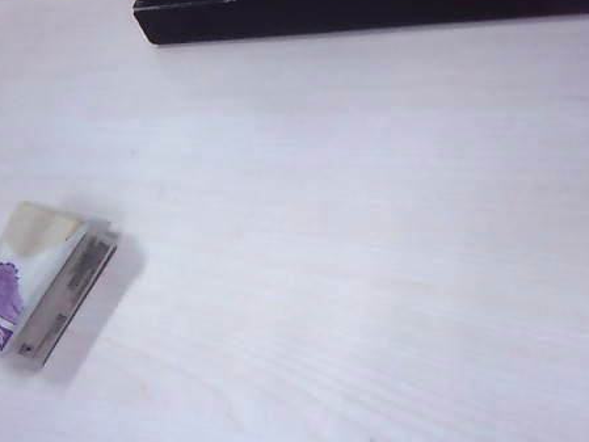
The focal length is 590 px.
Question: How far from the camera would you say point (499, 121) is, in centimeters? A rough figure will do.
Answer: Roughly 28 cm.

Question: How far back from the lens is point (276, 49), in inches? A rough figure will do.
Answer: About 14 in from the camera.

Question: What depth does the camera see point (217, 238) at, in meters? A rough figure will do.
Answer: 0.30 m, roughly.

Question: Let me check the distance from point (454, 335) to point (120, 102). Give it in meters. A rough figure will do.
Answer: Roughly 0.26 m.

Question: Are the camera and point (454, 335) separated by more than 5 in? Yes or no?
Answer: Yes.

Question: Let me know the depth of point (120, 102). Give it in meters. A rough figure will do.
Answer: It's 0.39 m away.

